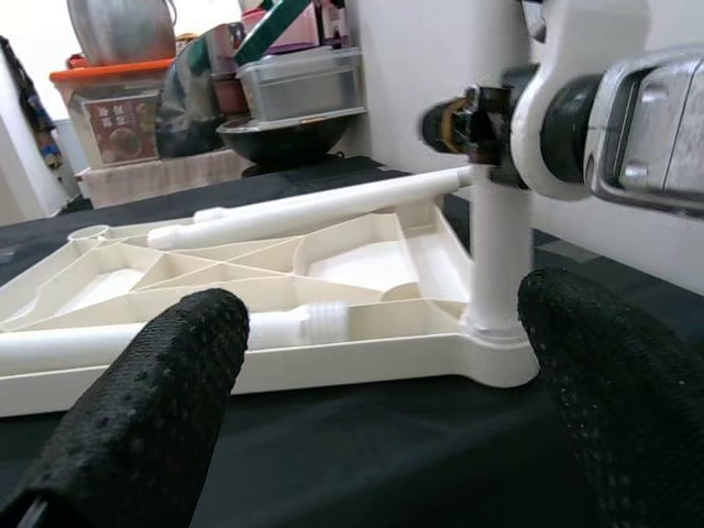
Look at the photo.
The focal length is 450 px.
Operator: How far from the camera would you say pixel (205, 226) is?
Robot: 19.3 inches
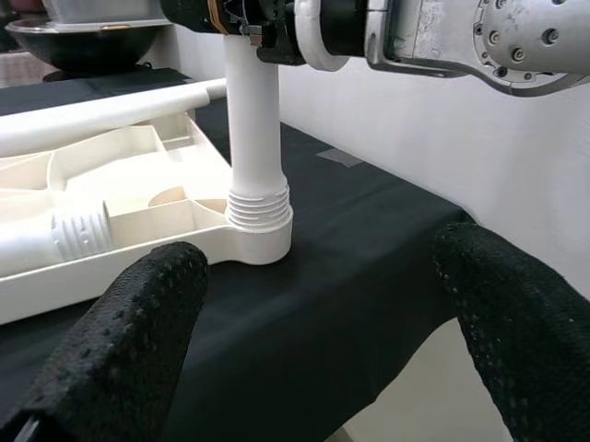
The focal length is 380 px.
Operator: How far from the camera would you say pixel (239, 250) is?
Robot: 11.1 inches
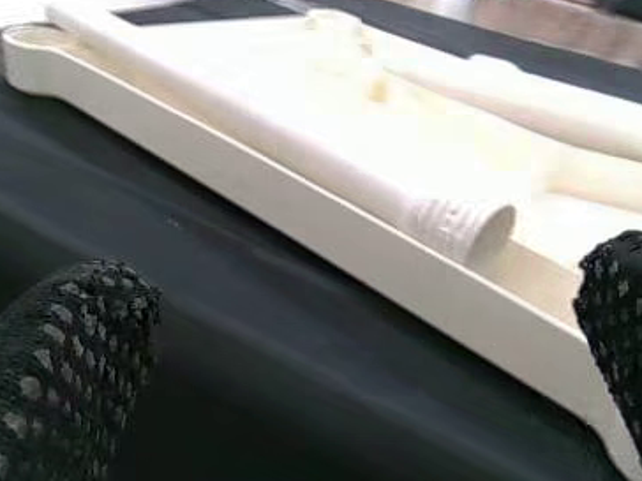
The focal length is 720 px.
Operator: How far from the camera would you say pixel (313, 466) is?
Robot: 9.6 inches
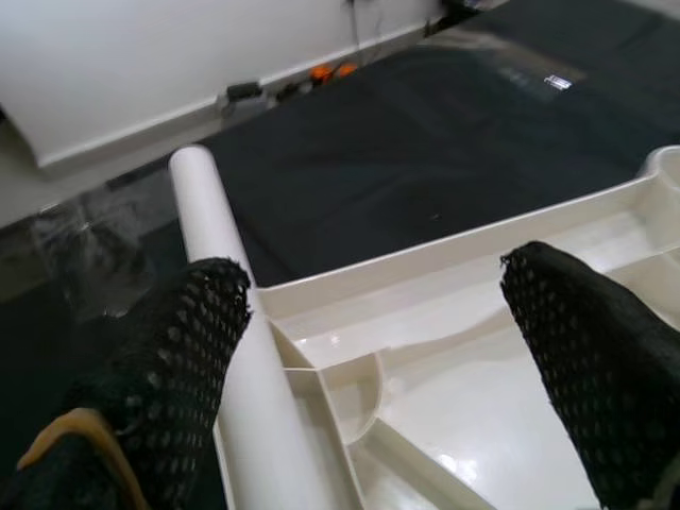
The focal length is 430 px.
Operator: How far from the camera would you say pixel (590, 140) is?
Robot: 13.0 inches
